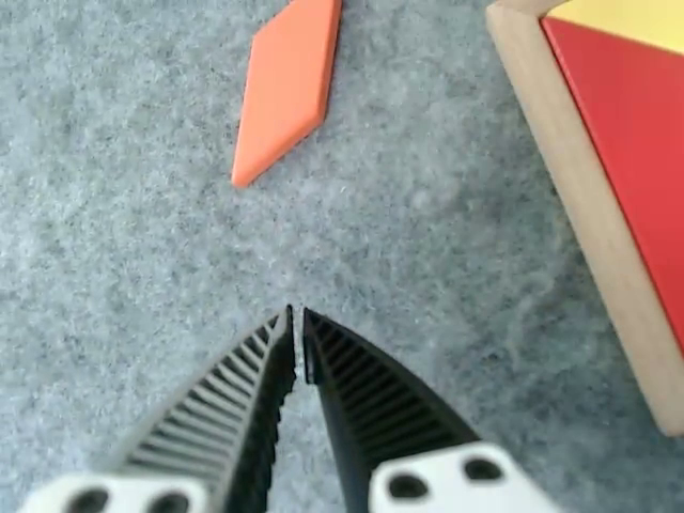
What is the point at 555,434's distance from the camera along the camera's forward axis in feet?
0.42

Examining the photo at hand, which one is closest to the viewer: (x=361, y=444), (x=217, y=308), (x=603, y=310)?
(x=361, y=444)

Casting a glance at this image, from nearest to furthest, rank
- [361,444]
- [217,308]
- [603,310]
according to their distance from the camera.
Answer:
[361,444] < [603,310] < [217,308]

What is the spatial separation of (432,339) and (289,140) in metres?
0.07

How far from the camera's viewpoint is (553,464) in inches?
5.04

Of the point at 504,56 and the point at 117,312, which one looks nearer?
the point at 504,56

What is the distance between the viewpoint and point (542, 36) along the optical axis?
0.12 m

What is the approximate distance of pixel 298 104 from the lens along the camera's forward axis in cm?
14.4

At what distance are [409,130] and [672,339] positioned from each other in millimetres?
86

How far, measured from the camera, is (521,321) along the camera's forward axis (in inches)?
5.18

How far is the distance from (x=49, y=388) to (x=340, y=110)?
0.14 metres

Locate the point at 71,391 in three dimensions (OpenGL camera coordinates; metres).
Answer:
(-0.096, -0.047, -0.173)

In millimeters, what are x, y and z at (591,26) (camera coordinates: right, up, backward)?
(63, 59, -121)

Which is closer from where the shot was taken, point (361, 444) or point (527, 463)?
point (361, 444)

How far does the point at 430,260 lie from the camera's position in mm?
139

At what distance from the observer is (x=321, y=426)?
0.477ft

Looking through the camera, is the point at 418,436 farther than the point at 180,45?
No

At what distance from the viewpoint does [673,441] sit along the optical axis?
4.73 inches

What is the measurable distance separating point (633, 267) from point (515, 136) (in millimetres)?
45

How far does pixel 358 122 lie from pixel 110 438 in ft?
0.45

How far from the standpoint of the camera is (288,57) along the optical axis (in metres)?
0.15

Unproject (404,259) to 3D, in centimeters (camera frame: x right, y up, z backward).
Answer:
(1.9, 0.0, -14.1)
